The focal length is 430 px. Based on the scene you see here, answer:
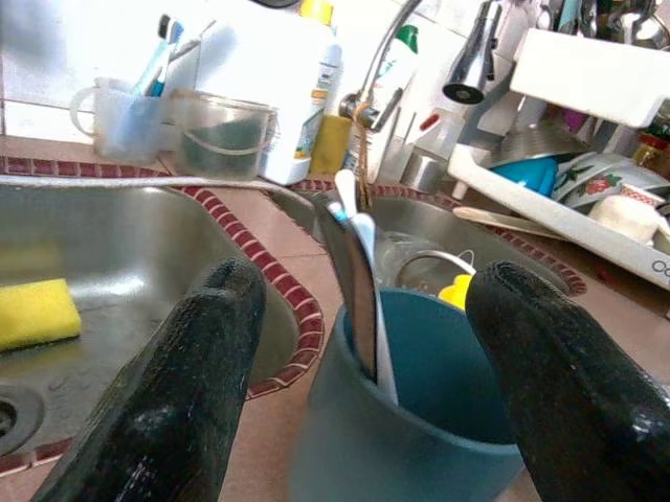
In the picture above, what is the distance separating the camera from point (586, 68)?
627mm

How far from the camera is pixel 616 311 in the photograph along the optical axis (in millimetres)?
548

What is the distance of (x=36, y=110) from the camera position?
0.450m

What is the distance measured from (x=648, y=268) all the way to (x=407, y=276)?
13.23 inches

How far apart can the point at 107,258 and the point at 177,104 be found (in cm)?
19.1

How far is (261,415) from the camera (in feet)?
0.738

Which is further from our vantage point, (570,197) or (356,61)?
(570,197)

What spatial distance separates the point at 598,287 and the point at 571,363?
0.646 metres

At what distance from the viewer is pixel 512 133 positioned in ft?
2.742

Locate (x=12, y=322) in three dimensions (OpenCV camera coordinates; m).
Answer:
(-0.314, 0.070, 0.403)

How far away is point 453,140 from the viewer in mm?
801

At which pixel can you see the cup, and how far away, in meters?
[408, 419], 0.127 meters

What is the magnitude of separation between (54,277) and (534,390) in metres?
0.512

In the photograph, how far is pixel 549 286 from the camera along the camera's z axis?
0.087 metres

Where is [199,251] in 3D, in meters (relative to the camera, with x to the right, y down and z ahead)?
(-0.152, 0.002, 0.461)

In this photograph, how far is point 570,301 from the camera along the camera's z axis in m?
0.079

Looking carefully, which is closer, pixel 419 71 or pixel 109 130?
pixel 109 130

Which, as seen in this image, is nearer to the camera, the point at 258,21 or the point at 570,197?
the point at 258,21
